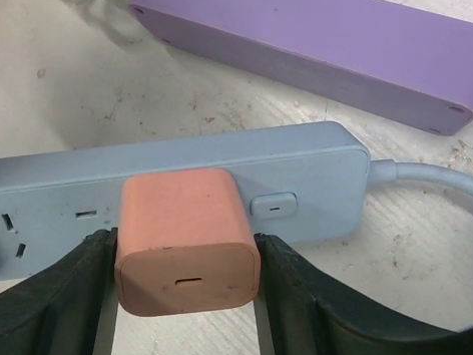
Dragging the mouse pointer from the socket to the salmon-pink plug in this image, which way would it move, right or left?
right
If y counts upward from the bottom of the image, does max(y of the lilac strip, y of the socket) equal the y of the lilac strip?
yes
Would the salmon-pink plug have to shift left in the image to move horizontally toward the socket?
yes
